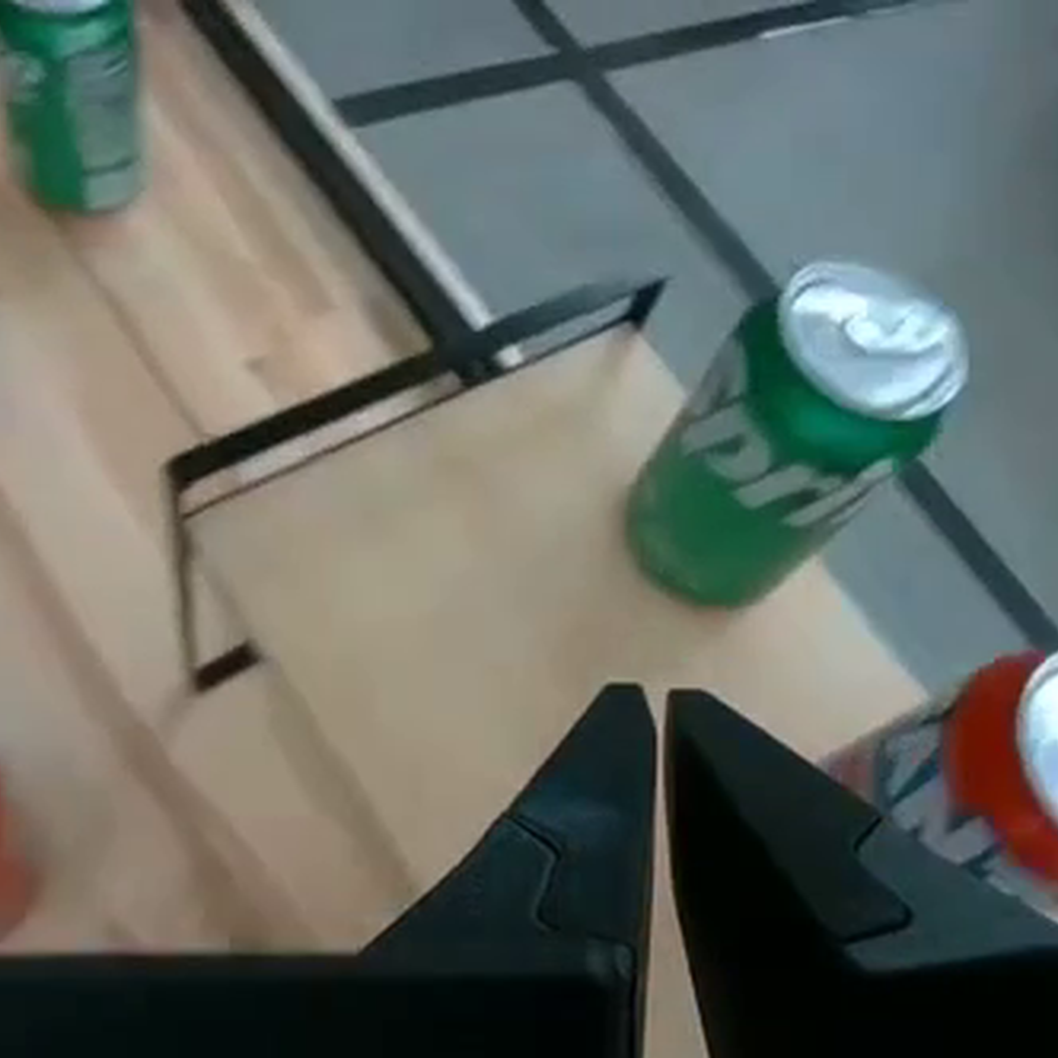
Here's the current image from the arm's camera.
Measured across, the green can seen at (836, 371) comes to 5.8cm.
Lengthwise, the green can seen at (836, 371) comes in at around 12.4cm.
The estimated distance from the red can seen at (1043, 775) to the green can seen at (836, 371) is 11.6cm.
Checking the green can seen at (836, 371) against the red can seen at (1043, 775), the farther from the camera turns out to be the green can.
